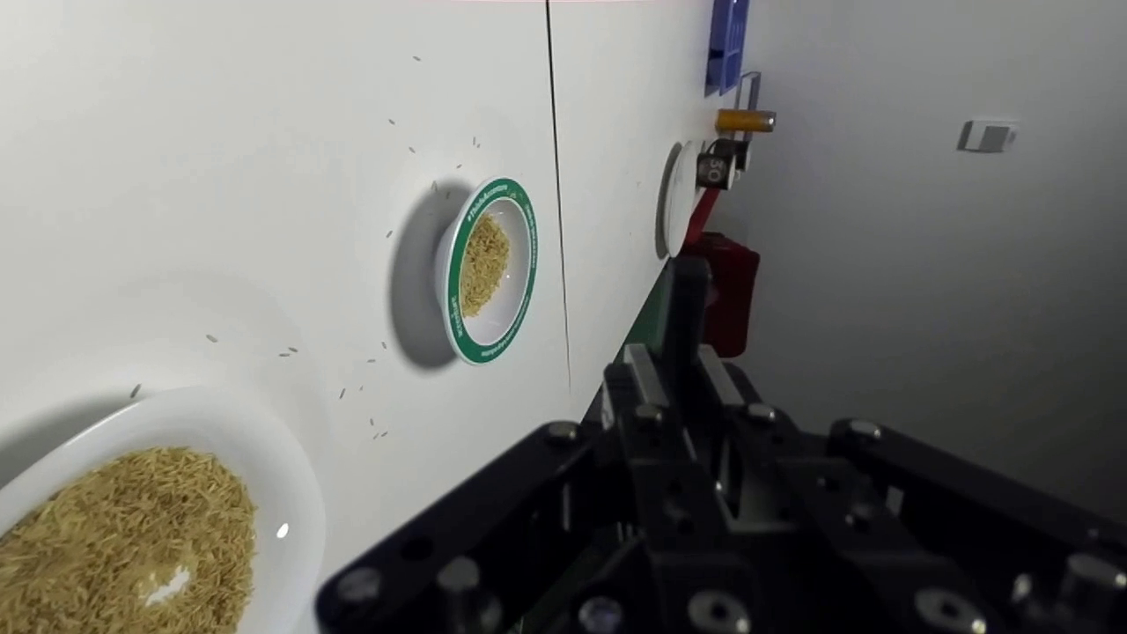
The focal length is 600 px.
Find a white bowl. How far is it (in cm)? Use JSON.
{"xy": [503, 205], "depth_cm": 53.0}
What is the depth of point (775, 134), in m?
1.95
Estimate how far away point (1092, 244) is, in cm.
185.1
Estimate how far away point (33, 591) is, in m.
0.26
